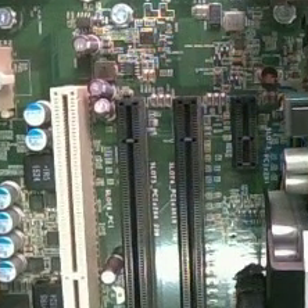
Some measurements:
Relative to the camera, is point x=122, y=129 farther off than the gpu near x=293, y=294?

yes

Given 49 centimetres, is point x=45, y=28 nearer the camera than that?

yes

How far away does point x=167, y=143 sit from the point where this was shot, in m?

The depth is 0.203 metres.

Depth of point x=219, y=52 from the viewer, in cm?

Around 19.5 centimetres.

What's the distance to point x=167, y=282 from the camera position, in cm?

21.2 centimetres from the camera.

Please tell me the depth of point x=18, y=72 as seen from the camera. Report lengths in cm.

20.8 centimetres from the camera.

